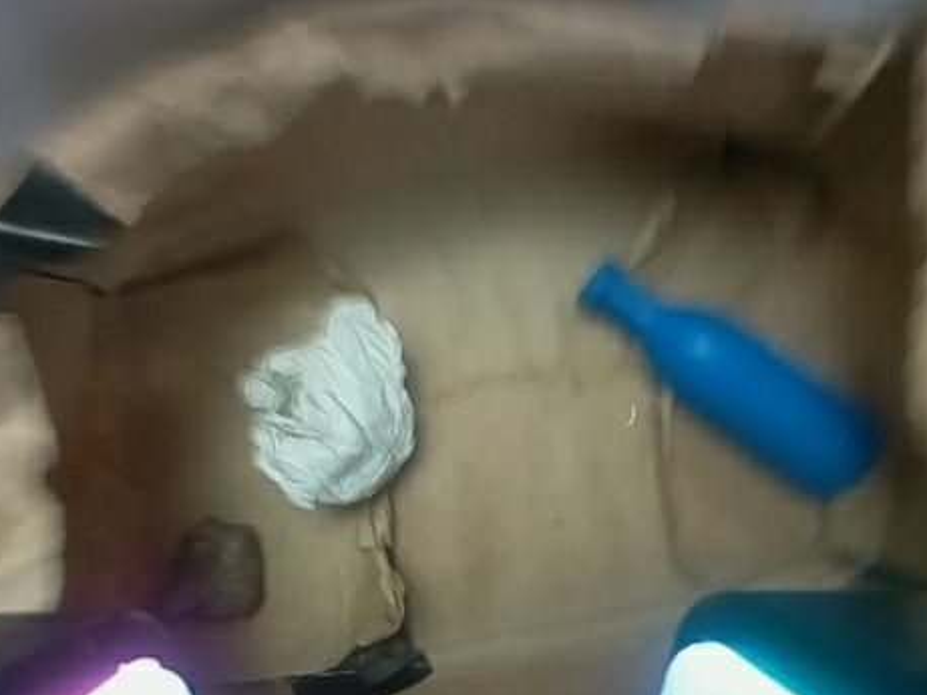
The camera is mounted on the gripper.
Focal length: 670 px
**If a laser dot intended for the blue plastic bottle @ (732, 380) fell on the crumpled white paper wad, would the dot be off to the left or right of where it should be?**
left

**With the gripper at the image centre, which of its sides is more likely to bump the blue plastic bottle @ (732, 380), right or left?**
right

